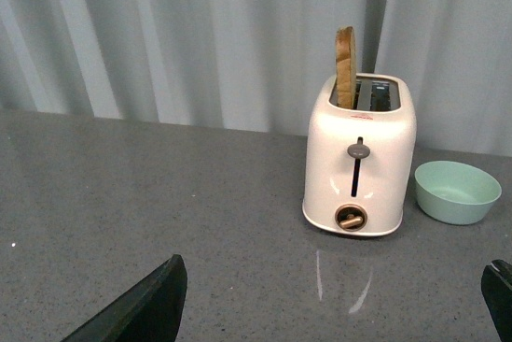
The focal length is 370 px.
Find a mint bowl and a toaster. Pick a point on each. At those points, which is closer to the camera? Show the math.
Mint bowl: pixel (464, 189), depth ≈ 58.7 cm
Toaster: pixel (359, 147), depth ≈ 39.0 cm
Comparison: 39.0 < 58.7
Answer: toaster
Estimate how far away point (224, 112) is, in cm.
77.7
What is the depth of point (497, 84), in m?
0.668
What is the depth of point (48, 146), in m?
0.715
